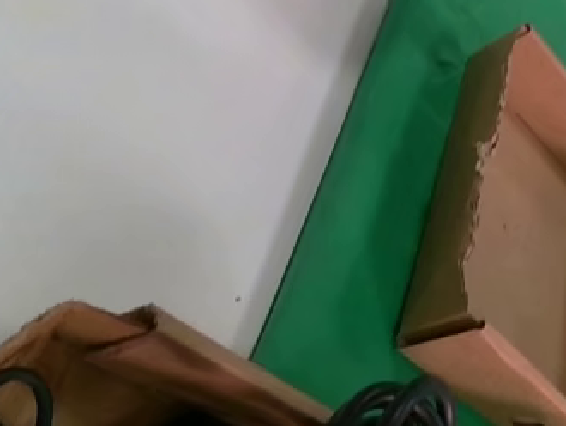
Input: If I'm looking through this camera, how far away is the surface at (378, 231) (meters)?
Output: That's 0.371 m.
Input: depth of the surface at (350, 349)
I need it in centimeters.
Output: Maybe 32.9 cm.
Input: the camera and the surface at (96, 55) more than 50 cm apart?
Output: No
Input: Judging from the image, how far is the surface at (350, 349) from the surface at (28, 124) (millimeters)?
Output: About 174 mm apart.
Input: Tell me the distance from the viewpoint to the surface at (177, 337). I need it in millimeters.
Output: I'd estimate 210 mm.
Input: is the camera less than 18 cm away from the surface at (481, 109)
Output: No
